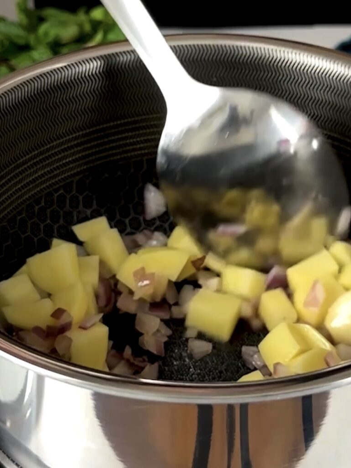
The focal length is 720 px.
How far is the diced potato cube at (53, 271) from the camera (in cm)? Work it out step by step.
Edge pixels: (28, 276), (77, 255)
Actual size ≈ 2.1 cm
Apparent size = √((77 − 28)² + (276 − 255)²) = 53 px
Distance = focal length × actual size / apparent size = 720 × 2.1 / 53 = 28.5 cm
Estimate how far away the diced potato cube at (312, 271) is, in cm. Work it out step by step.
Edge pixels: (286, 278), (336, 261)
Actual size ≈ 2.1 cm
Apparent size = √((336 − 286)² + (278 − 261)²) = 53 px
Distance = focal length × actual size / apparent size = 720 × 2.1 / 53 = 28.5 cm
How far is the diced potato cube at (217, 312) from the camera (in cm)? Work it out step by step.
Edge pixels: (187, 303), (236, 324)
Actual size ≈ 2.1 cm
Apparent size = √((236 − 187)² + (324 − 303)²) = 53 px
Distance = focal length × actual size / apparent size = 720 × 2.1 / 53 = 28.5 cm
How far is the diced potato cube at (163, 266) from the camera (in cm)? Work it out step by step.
Edge pixels: (138, 251), (184, 268)
Actual size ≈ 2.0 cm
Apparent size = √((184 − 138)² + (268 − 251)²) = 49 px
Distance = focal length × actual size / apparent size = 720 × 2.0 / 49 = 29.4 cm
